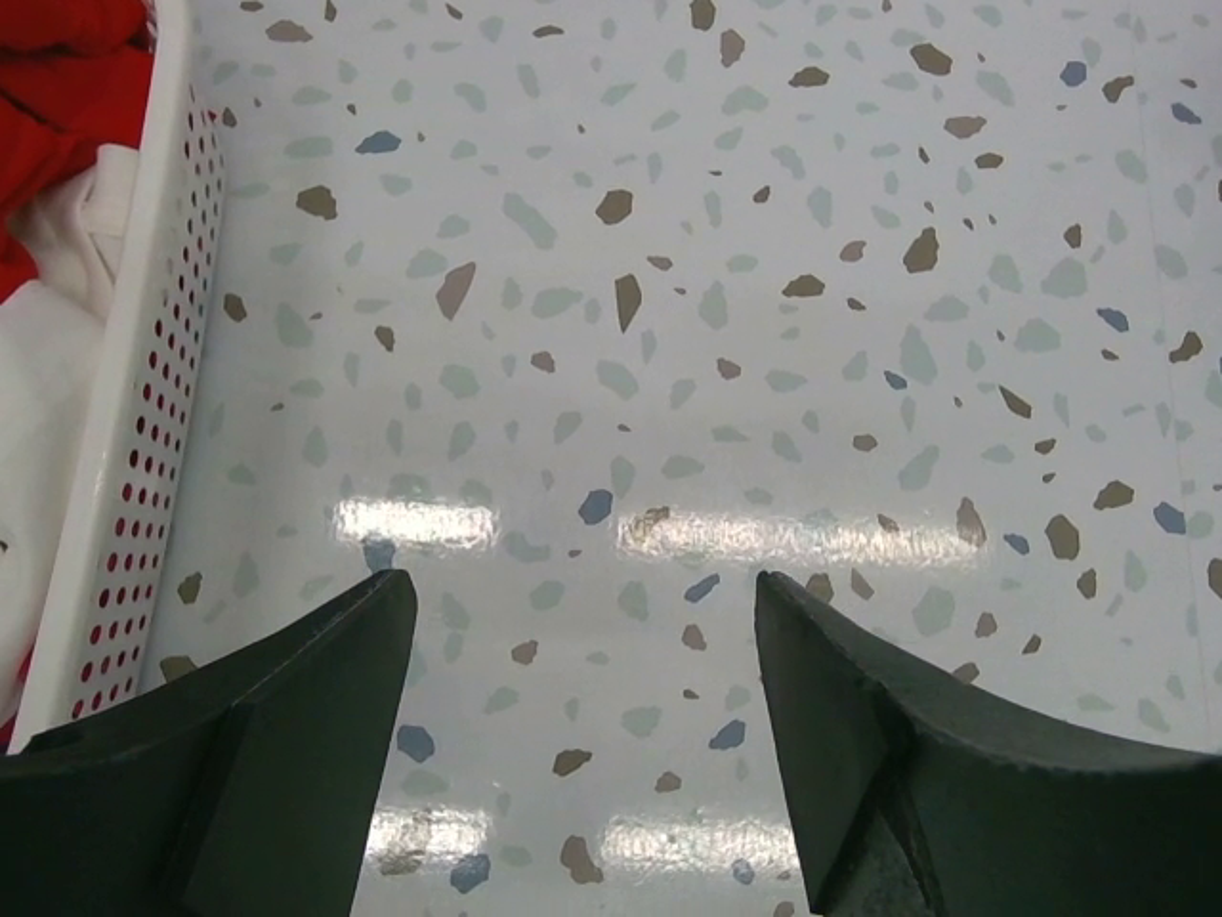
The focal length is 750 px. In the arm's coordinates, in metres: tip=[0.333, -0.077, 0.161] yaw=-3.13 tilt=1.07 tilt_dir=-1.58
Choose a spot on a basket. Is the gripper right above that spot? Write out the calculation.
Basket: pixel (86, 660)
Spot straight below the gripper: (588, 612)
Gap right in the image ≈ -0.153 m
Gap up in the image ≈ -0.016 m
Image right, in the arm's axes = (cos(yaw), sin(yaw)) = (cos(-3.13), sin(-3.13)) = (-1.000, -0.012)
Image up, in the arm's axes = (-sin(yaw), cos(yaw)) = (0.012, -1.000)
Move = gap right * image right + gap up * image up = -0.153 * (-1.000, -0.012) + (-0.016) * (0.012, -1.000) = (0.153, 0.018) m
Goal = tip + move = (0.333, -0.077) + (0.153, 0.018) = (0.486, -0.059) m
Length of the move = sqrt(0.153^2 + 0.018^2) = 0.154 m
Lined up (within 0.02 m)? 0.154 >= 0.02, so no
